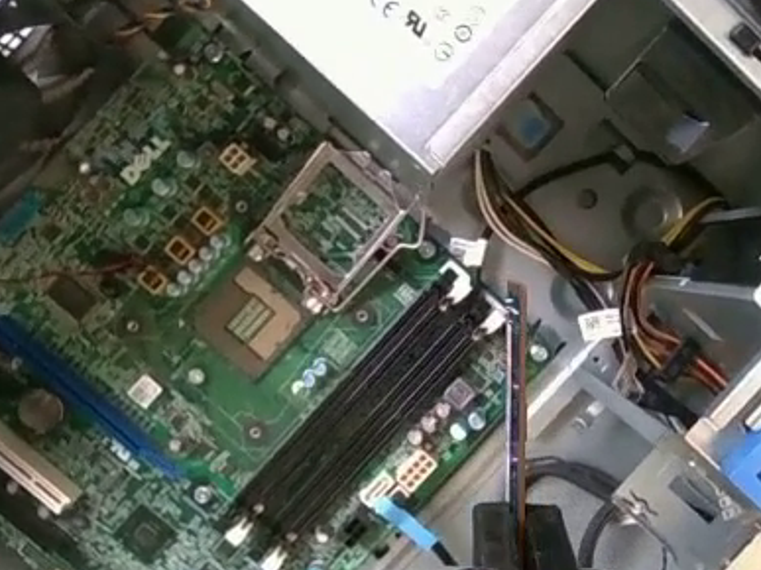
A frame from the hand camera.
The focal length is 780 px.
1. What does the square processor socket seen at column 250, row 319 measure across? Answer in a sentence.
The square processor socket seen at column 250, row 319 is roughly 41 mm across.
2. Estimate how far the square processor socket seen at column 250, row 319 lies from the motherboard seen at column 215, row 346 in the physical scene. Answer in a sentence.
The distance from the motherboard seen at column 215, row 346 to the square processor socket seen at column 250, row 319 is 21 mm.
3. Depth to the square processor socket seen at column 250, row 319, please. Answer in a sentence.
The square processor socket seen at column 250, row 319 appears at a camera distance of 364 mm.
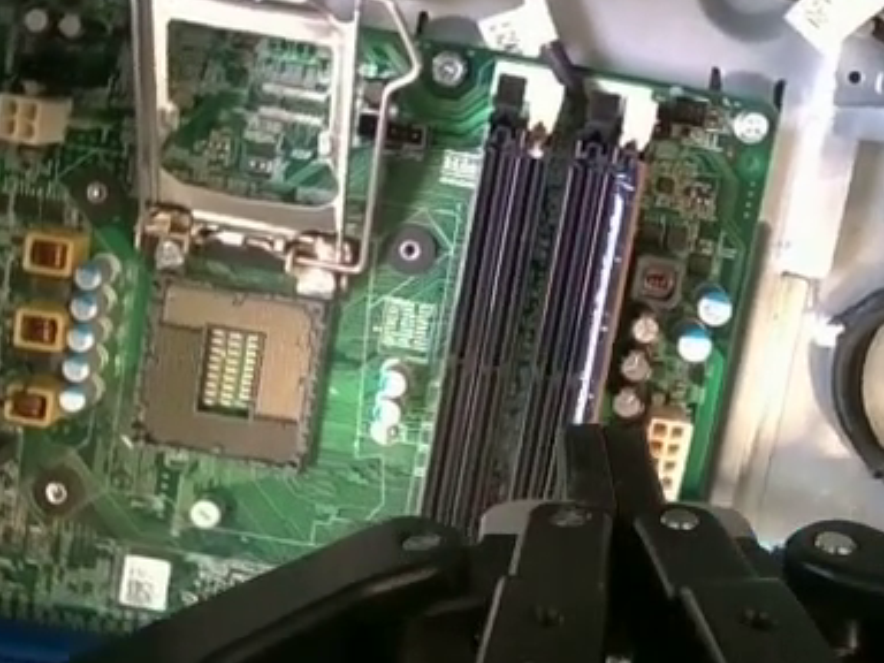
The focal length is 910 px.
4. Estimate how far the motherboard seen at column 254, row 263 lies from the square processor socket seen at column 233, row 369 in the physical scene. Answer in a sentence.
The distance from the square processor socket seen at column 233, row 369 to the motherboard seen at column 254, row 263 is 27 mm.
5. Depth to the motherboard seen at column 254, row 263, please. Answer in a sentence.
The motherboard seen at column 254, row 263 appears at a camera distance of 216 mm.
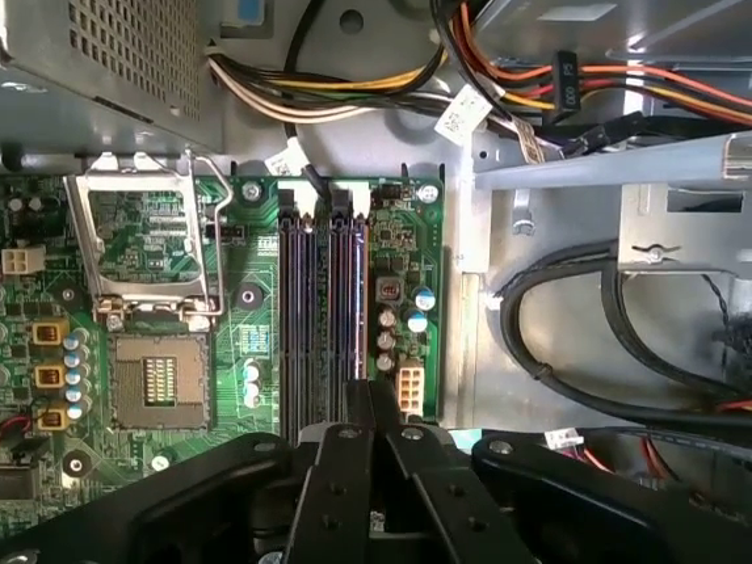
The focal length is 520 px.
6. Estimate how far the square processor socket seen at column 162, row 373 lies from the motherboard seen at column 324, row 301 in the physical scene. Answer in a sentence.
The distance from the motherboard seen at column 324, row 301 to the square processor socket seen at column 162, row 373 is 76 mm.
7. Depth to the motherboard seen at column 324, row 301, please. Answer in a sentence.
The motherboard seen at column 324, row 301 appears at a camera distance of 212 mm.
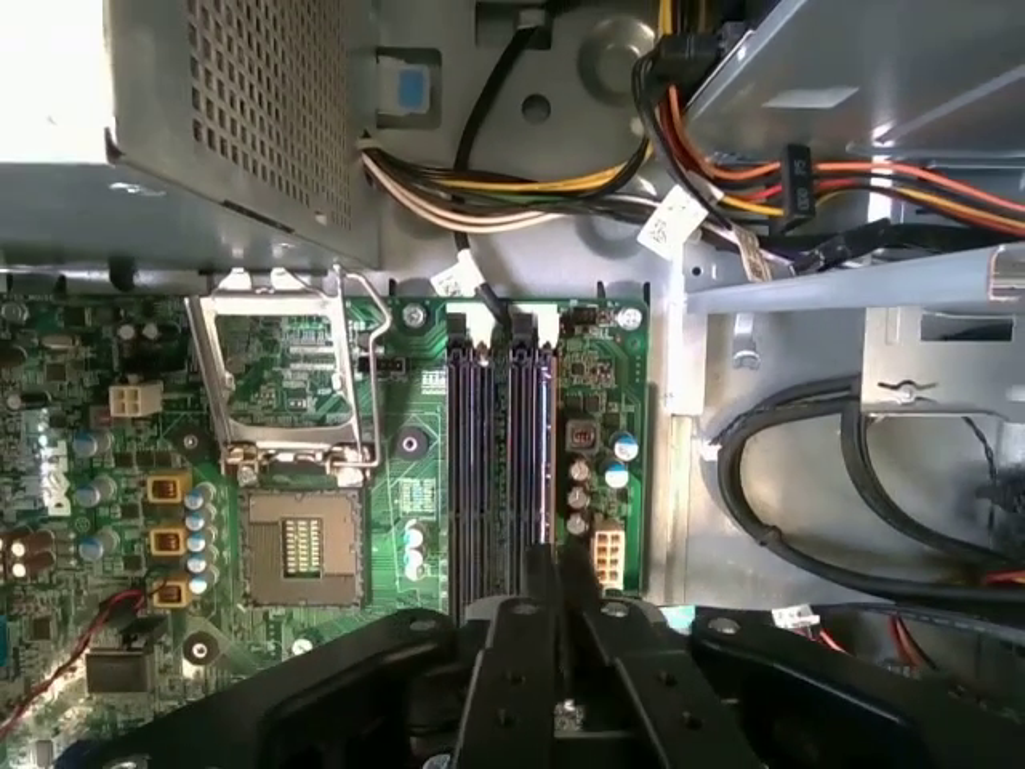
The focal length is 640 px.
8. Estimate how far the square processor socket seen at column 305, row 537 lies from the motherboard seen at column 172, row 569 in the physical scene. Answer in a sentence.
The distance from the motherboard seen at column 172, row 569 to the square processor socket seen at column 305, row 537 is 48 mm.
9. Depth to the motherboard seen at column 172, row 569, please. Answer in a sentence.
The motherboard seen at column 172, row 569 appears at a camera distance of 219 mm.
